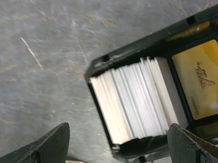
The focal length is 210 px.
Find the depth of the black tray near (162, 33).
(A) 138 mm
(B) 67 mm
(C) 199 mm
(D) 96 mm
C
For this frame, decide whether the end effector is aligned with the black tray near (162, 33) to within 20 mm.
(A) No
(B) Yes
A
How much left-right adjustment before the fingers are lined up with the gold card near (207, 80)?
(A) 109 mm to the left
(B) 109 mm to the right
B
